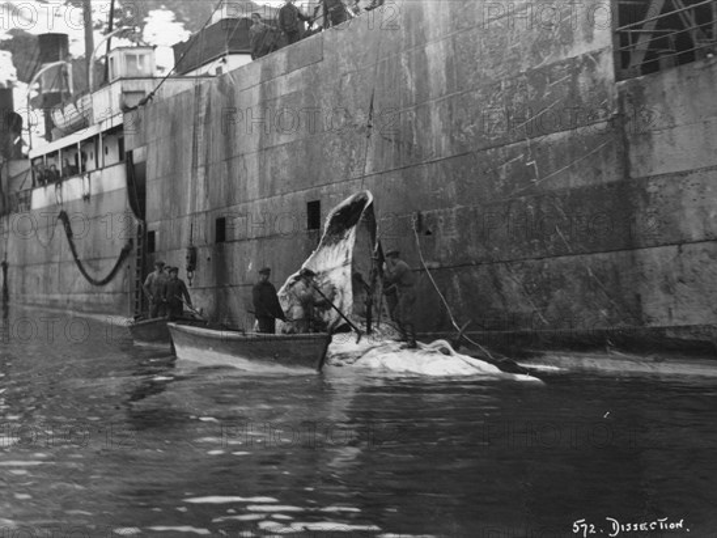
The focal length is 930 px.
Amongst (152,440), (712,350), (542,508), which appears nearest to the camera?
(542,508)

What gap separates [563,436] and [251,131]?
40.8 feet

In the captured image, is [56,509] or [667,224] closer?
[56,509]

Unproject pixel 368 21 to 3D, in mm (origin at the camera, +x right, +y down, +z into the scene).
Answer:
(171, -4319, 16331)

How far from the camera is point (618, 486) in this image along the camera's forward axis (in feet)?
21.7

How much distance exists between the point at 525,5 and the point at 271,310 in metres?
5.89

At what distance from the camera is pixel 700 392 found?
411 inches

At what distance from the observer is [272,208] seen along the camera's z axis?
18500 millimetres

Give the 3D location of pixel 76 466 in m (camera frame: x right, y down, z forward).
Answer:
(-2.26, 1.59, 7.48)

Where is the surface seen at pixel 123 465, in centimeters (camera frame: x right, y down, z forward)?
(-189, 158, 752)

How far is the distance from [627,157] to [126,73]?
64.5 feet

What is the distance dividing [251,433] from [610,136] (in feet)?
21.5

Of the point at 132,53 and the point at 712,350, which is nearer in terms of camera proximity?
the point at 712,350

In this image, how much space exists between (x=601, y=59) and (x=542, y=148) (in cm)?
144

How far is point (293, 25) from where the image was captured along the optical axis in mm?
19909

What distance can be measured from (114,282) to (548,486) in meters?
21.1

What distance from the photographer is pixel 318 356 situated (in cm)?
1307

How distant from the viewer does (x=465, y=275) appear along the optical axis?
562 inches

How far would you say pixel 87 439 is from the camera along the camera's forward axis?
872 centimetres

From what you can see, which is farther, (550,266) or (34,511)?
(550,266)

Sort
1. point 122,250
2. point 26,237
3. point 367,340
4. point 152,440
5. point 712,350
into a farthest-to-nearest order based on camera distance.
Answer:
point 26,237
point 122,250
point 367,340
point 712,350
point 152,440

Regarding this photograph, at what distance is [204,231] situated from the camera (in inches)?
829

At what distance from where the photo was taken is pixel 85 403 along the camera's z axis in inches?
438
